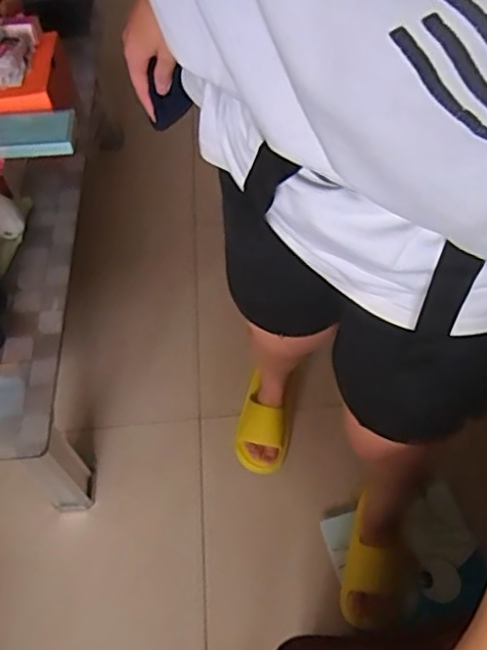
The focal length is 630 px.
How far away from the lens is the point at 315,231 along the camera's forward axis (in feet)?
1.572

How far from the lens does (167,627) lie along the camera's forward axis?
1.199 meters

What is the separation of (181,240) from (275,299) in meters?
0.997

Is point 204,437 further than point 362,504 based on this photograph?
Yes

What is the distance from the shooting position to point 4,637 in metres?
1.192

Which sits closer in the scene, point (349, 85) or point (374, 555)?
point (349, 85)

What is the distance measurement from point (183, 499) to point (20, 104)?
2.877 feet

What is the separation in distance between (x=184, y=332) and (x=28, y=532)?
22.64 inches

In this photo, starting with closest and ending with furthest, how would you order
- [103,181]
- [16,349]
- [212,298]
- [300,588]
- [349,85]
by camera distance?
[349,85] → [16,349] → [300,588] → [212,298] → [103,181]

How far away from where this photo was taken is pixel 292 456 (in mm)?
1343

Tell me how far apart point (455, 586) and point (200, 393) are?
67.3cm

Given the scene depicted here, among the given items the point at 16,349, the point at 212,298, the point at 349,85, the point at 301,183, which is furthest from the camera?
the point at 212,298

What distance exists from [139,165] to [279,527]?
1106mm

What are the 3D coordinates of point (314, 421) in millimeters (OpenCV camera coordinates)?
(156, 211, 1362)

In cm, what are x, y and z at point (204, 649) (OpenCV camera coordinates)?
(-7.4, 61.3, 116.4)

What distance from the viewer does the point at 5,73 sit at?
127.4cm

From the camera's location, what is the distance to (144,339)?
1549mm

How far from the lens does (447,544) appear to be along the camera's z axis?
1202 mm

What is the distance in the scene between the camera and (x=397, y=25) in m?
0.238

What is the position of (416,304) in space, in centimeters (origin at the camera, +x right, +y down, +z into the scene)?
(15.3, -1.8, 55.0)

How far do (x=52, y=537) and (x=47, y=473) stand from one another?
0.440 ft

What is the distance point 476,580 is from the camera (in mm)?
1195

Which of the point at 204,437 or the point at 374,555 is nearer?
the point at 374,555
